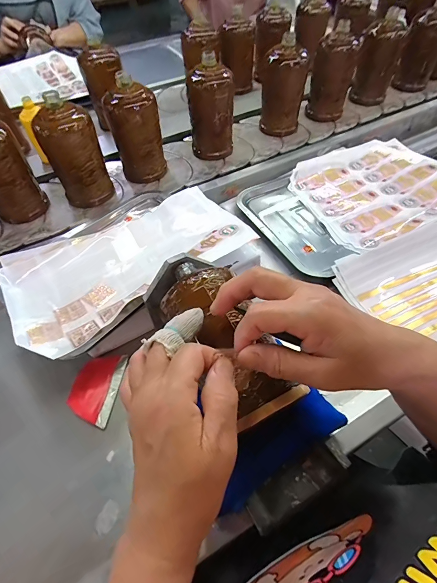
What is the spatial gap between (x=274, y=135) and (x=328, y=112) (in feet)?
0.49

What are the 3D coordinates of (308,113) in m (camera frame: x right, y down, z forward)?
(0.230, -0.456, 0.817)

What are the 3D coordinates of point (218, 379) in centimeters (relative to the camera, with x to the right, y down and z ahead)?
(0.0, 5.8, 21.1)

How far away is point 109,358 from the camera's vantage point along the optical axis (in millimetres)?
416

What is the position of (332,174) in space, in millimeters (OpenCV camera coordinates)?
(240, -247, 672)

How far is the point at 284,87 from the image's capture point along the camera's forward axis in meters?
0.69

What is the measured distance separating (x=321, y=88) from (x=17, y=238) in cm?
74.2

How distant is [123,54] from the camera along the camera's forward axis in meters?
1.38

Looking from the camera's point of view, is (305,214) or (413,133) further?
(413,133)

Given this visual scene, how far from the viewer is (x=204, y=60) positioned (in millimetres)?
588

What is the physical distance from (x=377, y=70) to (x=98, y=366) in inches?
37.03

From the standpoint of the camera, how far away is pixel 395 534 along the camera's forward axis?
21.0 cm

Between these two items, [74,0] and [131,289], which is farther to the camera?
[74,0]

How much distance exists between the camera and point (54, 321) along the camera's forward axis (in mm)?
400

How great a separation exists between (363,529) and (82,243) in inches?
19.38

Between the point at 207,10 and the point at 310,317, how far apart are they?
8.182 feet

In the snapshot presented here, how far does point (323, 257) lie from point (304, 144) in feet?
1.18

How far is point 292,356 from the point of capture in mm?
216

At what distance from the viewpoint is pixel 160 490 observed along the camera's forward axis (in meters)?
0.18

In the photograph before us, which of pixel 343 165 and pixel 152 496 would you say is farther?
pixel 343 165

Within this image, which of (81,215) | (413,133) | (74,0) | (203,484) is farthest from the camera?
(74,0)

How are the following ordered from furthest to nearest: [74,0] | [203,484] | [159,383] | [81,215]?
[74,0], [81,215], [159,383], [203,484]

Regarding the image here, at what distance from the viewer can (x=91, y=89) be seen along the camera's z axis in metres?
0.72
